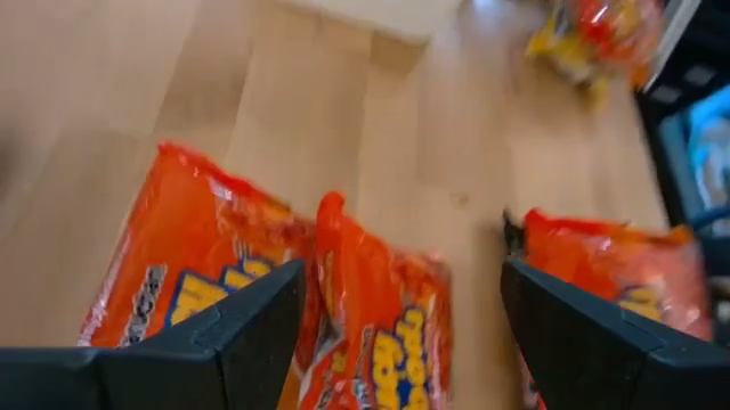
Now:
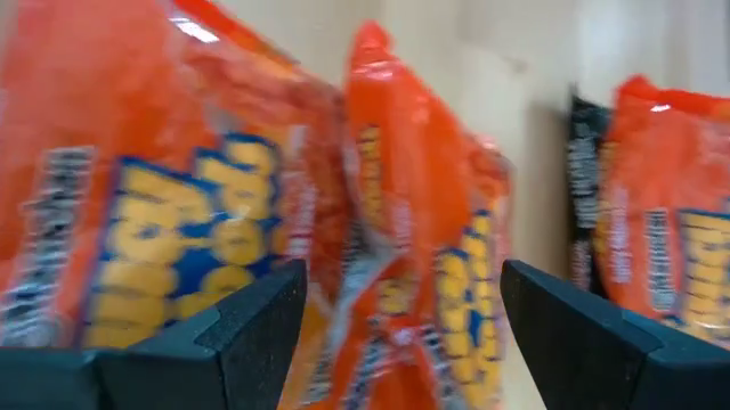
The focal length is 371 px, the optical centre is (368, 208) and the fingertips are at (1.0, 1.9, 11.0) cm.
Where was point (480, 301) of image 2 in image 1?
[412, 370]
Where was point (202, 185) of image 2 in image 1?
[227, 287]
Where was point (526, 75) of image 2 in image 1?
[469, 204]
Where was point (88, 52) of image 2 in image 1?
[172, 211]
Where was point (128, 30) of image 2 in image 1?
[193, 198]
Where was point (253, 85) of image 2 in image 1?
[262, 226]
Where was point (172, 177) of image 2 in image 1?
[209, 283]
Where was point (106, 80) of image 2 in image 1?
[180, 226]
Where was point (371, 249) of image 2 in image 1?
[329, 333]
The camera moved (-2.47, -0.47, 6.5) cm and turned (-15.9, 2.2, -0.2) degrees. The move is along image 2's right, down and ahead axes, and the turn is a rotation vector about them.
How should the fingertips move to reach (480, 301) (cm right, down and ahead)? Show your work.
In image 1: (412, 370)
Lens distortion: small
Without the rotation = (412, 370) rotated by (15.9, -2.2, 0.2) degrees = (394, 258)
Shift in x = 394 - 480 = -86 px
Pixels from centre = 394 - 368 = 26 px
Depth = (focal length * move right - pixels from centre * move ahead) / shift = (371 * (-2.47) - 26 * 6.5) / (-86) = (-916.37 - 169) / (-86) = -1085.37 / (-86) = 12.6 cm
Right of the camera = (x - centre x) * depth / focal length = (480 - 368) * 12.6 / 371 = 3.8 cm
Down from the camera = (y - centre y) * depth / focal length = (301 - 208) * 12.6 / 371 = 3.2 cm
From the fingertips = (right, down, depth) - fingertips = (3.8, 3.2, 12.6) - (1.0, 1.9, 11.0) = (2.8, 1.3, 1.6) cm
Is that point where the fingertips would close? maybe
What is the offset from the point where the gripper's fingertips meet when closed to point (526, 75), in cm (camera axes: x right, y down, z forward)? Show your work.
In image 1: (469, 204)
Lens distortion: small
Without the rotation = (469, 204) rotated by (15.9, -2.2, 0.2) degrees = (458, 99)
Shift in x = 458 - 526 = -68 px
Pixels from centre = 458 - 368 = 90 px
Depth = (focal length * move right - pixels from centre * move ahead) / shift = (371 * (-2.47) - 90 * 6.5) / (-68) = (-916.37 - 585) / (-68) = -1501.37 / (-68) = 22.1 cm
Right of the camera = (x - centre x) * depth / focal length = (526 - 368) * 22.1 / 371 = 9.4 cm
Down from the camera = (y - centre y) * depth / focal length = (75 - 208) * 22.1 / 371 = -7.9 cm
From the fingertips = (right, down, depth) - fingertips = (9.4, -7.9, 22.1) - (1.0, 1.9, 11.0) = (8.4, -9.8, 11.1) cm
Is that point where the fingertips would close? no
